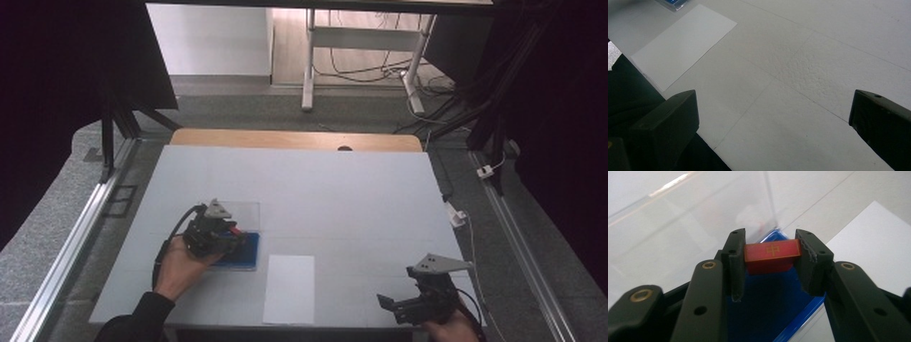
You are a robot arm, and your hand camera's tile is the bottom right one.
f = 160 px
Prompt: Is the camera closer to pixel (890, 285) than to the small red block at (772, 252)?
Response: No

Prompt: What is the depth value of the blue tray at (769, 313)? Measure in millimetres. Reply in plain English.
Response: The range from the camera to the blue tray at (769, 313) is 136 millimetres.

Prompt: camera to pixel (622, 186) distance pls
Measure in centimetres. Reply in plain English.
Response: Measured from the camera, pixel (622, 186) is 19.8 centimetres away.

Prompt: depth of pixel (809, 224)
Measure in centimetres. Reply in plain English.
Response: Pixel (809, 224) lies at roughly 18.3 centimetres from the camera.

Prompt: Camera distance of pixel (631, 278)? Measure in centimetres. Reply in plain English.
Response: The camera is separated from pixel (631, 278) by 15.7 centimetres.

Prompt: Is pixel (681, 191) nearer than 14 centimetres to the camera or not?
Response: No

